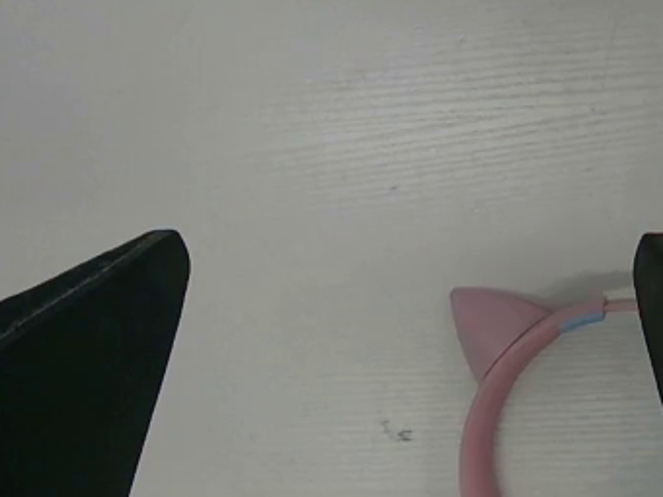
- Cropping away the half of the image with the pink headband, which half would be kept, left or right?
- Left
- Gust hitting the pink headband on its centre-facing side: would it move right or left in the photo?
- Right
